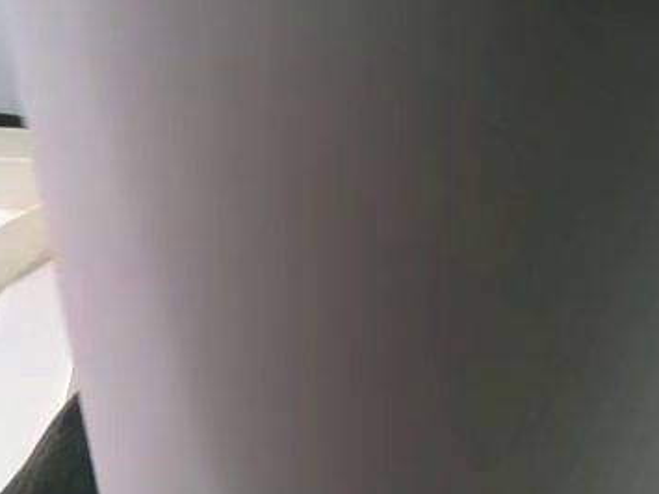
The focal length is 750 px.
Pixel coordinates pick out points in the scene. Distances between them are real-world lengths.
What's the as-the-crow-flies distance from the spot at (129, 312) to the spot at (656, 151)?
About 37 mm.
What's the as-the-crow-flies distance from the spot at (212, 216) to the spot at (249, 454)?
About 19 mm.
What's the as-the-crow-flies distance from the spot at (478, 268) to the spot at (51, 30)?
About 33 mm.
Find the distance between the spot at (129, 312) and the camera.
About 56 mm.
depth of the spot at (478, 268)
About 49 mm.
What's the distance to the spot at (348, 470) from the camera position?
About 55 mm.
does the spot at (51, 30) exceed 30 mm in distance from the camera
Yes.
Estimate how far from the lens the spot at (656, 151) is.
About 47 mm.
